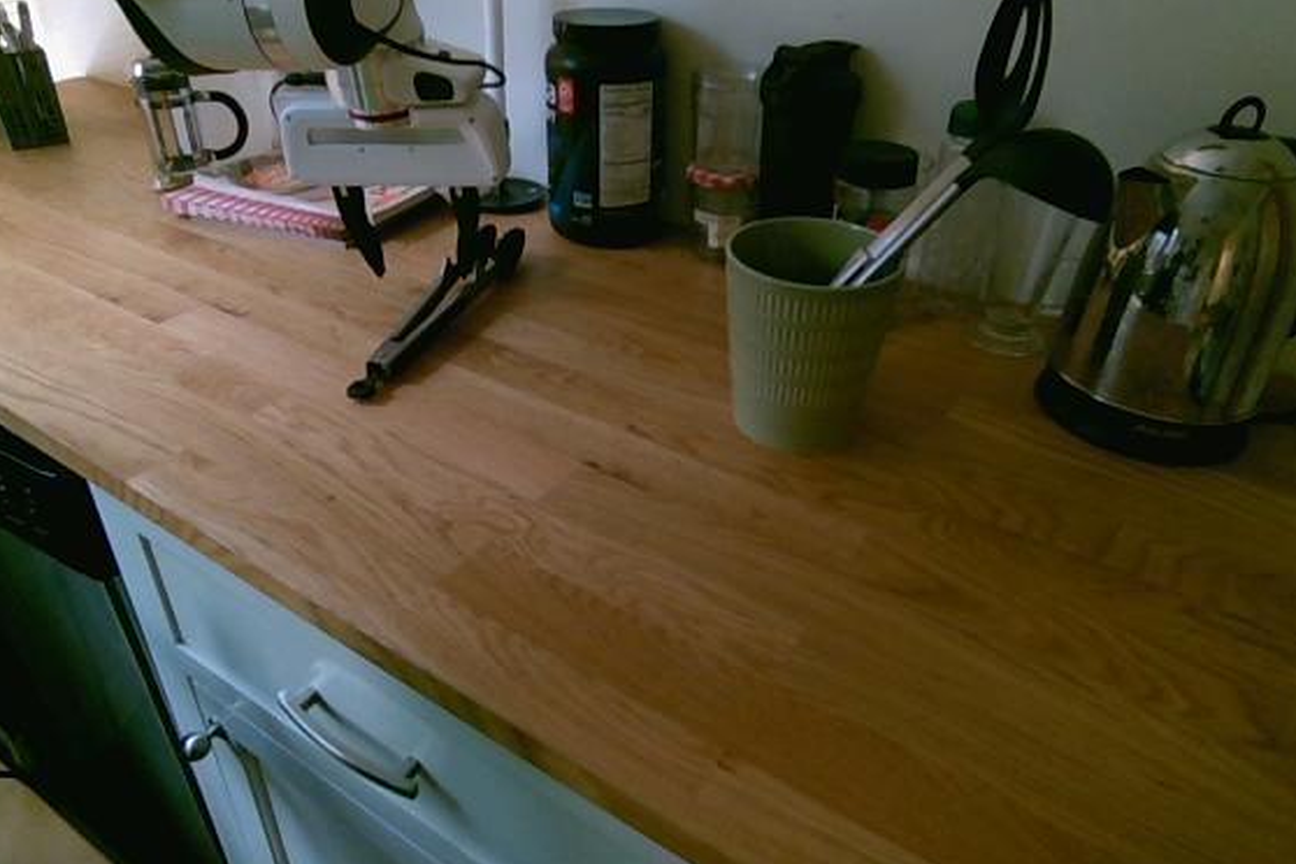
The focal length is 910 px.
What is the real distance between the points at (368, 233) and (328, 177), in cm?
6.3
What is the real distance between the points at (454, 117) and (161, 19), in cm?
21.9
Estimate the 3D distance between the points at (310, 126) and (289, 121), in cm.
1.9
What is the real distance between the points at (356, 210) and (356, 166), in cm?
4.8
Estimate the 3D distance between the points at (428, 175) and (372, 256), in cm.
11.4
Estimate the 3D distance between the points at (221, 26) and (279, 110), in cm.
17.5
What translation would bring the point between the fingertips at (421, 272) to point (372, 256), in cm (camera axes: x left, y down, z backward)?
4.3, -1.4, 1.4
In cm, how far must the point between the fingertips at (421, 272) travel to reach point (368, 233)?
6.1
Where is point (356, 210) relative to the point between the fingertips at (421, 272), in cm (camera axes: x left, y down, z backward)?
5.1, -5.2, 4.1
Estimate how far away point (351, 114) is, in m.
0.761
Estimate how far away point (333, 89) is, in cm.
73.4
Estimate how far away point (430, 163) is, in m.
0.779
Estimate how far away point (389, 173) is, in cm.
79.1
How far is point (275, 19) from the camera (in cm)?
60.4
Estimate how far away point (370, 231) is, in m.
0.847
